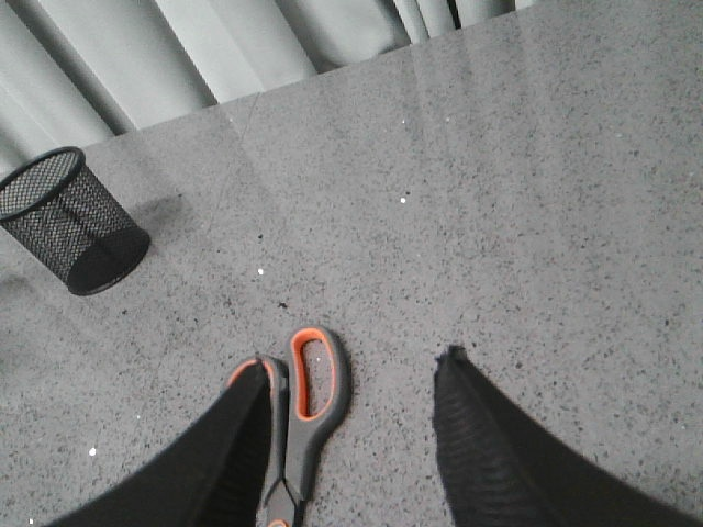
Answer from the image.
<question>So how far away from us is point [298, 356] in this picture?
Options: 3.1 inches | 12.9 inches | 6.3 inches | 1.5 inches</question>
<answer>12.9 inches</answer>
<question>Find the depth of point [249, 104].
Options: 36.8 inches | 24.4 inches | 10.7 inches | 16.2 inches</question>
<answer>24.4 inches</answer>
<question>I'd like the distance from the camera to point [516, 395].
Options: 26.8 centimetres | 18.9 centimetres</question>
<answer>26.8 centimetres</answer>
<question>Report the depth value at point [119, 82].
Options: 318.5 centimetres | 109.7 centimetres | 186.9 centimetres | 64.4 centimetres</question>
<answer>64.4 centimetres</answer>
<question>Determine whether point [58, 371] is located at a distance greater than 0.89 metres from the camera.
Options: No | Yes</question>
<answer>No</answer>
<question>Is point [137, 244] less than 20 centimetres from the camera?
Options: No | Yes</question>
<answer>No</answer>
